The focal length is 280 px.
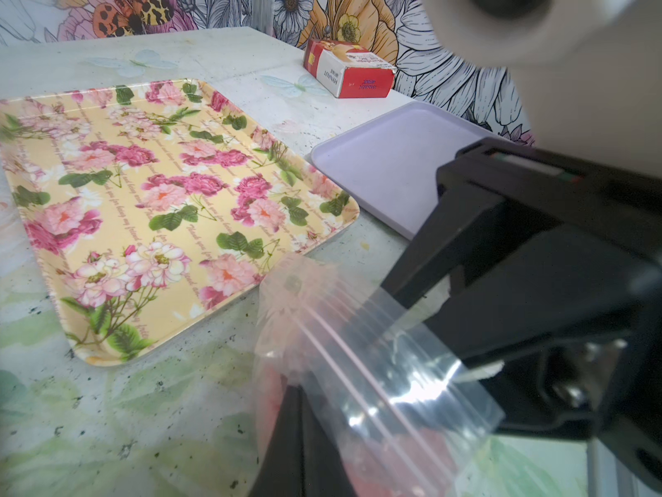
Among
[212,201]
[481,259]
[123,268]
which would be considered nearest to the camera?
[481,259]

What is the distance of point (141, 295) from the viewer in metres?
0.162

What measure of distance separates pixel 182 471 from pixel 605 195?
0.582 feet

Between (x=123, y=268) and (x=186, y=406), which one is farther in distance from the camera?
(x=123, y=268)

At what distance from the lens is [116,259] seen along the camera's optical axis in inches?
6.78

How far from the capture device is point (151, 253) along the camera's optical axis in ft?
0.595

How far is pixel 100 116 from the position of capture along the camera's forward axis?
26.6 centimetres

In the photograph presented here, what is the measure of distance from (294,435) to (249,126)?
306mm

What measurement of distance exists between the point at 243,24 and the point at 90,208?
27.30 inches

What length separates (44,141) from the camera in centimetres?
22.4

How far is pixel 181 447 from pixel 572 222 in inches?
6.55

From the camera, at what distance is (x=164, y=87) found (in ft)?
1.054

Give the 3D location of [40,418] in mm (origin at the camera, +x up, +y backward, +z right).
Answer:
(-73, -117, -133)

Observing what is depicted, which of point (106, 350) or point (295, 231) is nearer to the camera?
point (106, 350)

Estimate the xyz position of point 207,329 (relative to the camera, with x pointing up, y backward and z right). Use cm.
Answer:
(-4.5, -16.3, -7.5)

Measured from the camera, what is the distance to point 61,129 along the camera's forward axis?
9.43 inches

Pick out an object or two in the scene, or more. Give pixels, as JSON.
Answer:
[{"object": "clear ziploc bag", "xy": [351, 361]}]

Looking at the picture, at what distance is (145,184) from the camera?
0.218m
